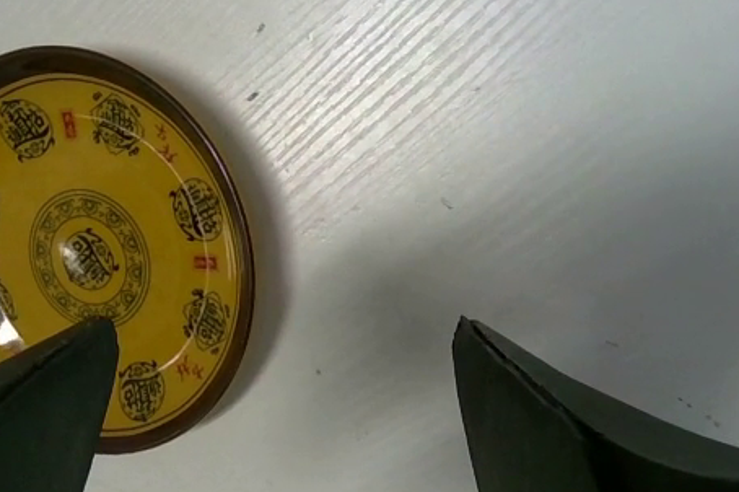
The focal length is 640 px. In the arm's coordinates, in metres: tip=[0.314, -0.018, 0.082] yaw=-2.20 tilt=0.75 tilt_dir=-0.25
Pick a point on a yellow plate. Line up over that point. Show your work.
Yellow plate: at (70, 197)
Going straight down, the gripper lands at: (361, 273)
Gap right in the image ≈ -0.113 m
Gap up in the image ≈ 0.021 m
Image right, in the arm's axes = (cos(yaw), sin(yaw)) = (cos(-2.20), sin(-2.20)) = (-0.589, -0.808)
Image up, in the arm's axes = (-sin(yaw), cos(yaw)) = (0.808, -0.589)
Move = gap right × image right + gap up × image up = -0.113 × (-0.589, -0.808) + 0.021 × (0.808, -0.589) = (0.084, 0.079) m
New position = tip + move = (0.314, -0.018) + (0.084, 0.079) = (0.398, 0.061) m
Length of the move = √(0.084² + 0.079²) = 0.115 m
Lined up to begin with (within 0.02 m)? 0.115 ≥ 0.02, so no
